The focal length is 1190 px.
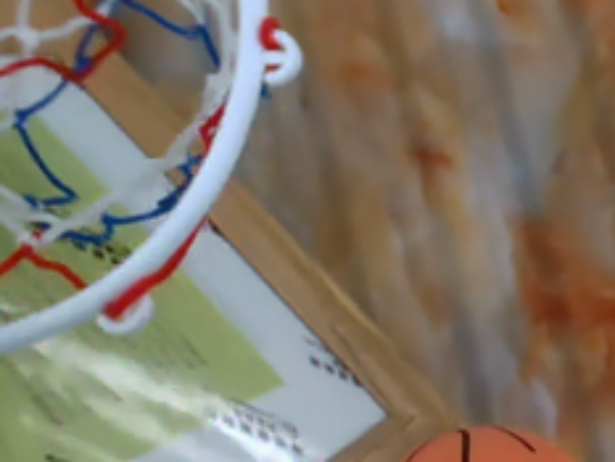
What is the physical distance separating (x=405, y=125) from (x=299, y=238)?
2.64 inches

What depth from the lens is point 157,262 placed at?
26.2 cm

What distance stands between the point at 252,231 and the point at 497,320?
0.109 metres

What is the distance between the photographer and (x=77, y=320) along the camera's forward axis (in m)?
0.267

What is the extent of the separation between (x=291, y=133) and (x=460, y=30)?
86 millimetres

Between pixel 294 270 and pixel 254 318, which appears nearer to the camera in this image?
pixel 254 318

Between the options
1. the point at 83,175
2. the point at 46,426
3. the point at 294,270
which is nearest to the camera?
the point at 46,426

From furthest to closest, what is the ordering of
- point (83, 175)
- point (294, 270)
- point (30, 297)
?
point (294, 270) > point (83, 175) > point (30, 297)

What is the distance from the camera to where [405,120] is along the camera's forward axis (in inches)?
20.42

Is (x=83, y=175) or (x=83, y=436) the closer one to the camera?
(x=83, y=436)

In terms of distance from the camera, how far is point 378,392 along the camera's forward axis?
1.563 feet

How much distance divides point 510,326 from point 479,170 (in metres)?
0.069

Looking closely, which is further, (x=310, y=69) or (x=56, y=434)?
(x=310, y=69)

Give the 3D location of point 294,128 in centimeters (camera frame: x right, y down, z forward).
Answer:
(-0.6, -4.5, 52.7)

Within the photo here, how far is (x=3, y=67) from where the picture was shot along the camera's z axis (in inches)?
18.80

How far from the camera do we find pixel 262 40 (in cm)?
26.2

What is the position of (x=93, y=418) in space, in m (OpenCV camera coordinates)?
(-0.060, 0.053, 0.353)

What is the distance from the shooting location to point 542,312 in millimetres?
497

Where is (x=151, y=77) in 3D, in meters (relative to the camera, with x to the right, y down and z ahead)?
(-0.067, -0.067, 0.542)

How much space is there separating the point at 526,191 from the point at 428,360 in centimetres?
8.4

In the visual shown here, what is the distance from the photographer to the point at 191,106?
537 mm

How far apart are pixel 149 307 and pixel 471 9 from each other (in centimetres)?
29.7

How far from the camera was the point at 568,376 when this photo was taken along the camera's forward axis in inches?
19.34
